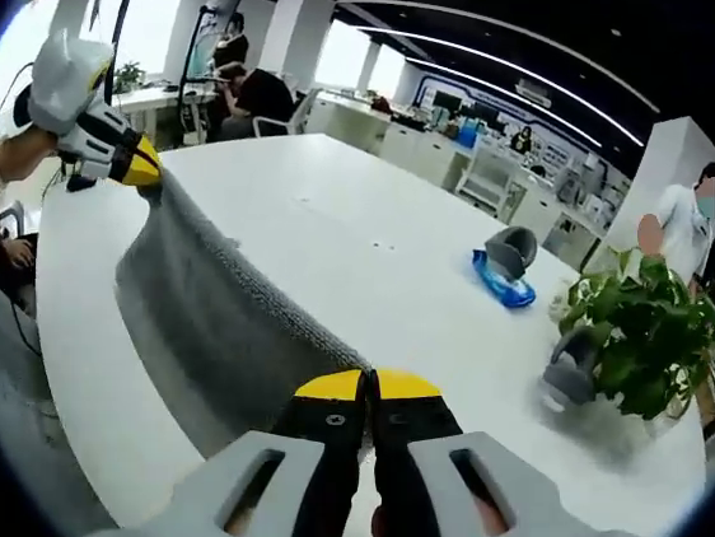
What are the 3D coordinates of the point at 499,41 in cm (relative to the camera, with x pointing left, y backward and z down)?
(-236.5, -277.1, -370.8)

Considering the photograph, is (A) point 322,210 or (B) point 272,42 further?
(B) point 272,42

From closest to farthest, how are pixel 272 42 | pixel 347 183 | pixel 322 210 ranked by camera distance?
pixel 322 210 < pixel 347 183 < pixel 272 42

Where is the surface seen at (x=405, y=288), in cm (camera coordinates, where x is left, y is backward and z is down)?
(-8.0, -44.6, 3.3)

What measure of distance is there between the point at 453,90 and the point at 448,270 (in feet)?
22.728

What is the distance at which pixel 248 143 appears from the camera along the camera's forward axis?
2.719 feet

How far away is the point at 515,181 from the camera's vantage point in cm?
221.0

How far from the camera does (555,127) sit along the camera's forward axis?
4.330 m

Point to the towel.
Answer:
[213,316]

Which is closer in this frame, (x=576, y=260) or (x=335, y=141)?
(x=335, y=141)

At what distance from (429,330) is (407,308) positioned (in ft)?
0.160

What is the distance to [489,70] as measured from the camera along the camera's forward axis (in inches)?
174.90

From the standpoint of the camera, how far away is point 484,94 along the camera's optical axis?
5000mm

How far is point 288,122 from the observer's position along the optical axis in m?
1.936

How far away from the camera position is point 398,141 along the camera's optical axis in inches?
103.16

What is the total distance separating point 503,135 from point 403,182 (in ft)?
18.808

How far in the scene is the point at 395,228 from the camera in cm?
60.1

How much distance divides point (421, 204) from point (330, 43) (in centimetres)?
533.8
